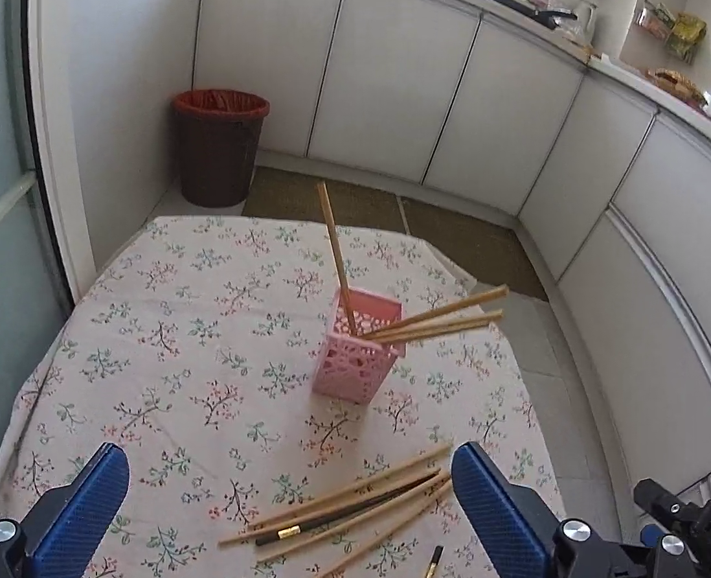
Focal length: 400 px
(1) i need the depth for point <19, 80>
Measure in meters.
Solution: 0.229 meters
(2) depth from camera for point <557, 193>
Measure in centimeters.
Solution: 119.1 centimeters
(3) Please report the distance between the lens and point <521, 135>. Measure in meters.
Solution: 1.207 meters
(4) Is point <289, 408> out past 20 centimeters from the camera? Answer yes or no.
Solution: yes
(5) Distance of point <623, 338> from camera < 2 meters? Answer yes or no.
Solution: yes
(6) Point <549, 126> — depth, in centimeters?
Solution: 117.0 centimeters
